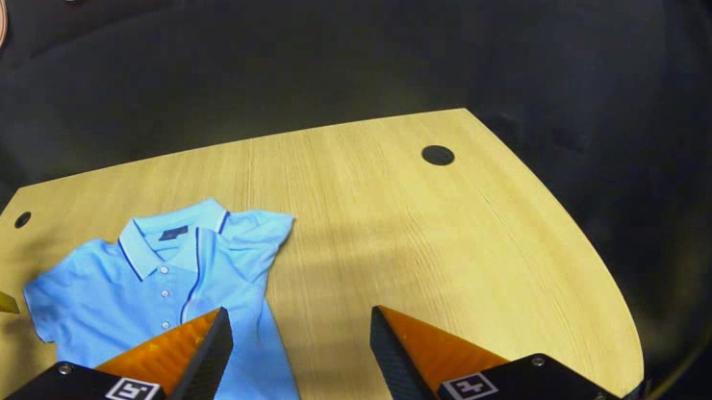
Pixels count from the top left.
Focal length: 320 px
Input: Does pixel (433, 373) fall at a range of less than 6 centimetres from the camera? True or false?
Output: false
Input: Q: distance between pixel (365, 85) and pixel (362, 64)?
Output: 4.4 centimetres
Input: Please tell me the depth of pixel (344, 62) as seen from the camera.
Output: 42.4 centimetres
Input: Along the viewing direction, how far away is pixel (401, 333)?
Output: 12.1 centimetres
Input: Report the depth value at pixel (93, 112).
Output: 37.0 centimetres
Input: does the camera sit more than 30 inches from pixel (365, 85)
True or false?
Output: false
